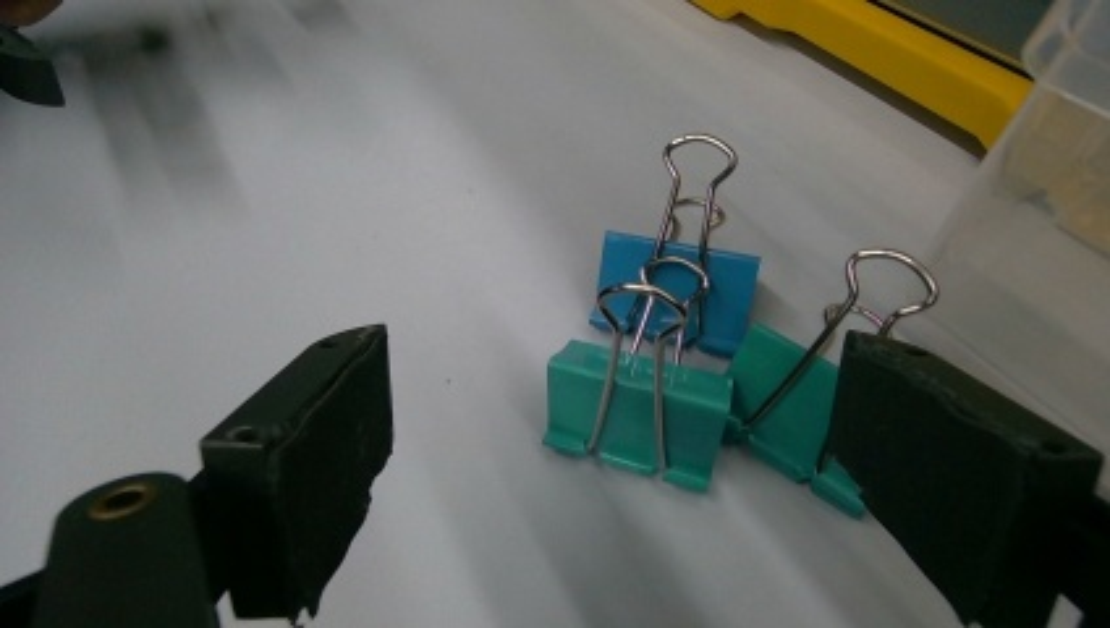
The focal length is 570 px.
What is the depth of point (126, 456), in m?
0.16
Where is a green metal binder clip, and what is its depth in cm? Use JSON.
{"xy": [637, 409], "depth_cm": 13.0}
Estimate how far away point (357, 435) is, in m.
0.08
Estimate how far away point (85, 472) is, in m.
0.16
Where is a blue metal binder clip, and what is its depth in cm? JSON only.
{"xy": [716, 323], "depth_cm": 15.1}
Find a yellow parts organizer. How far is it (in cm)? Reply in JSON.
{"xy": [956, 85], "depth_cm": 16.9}
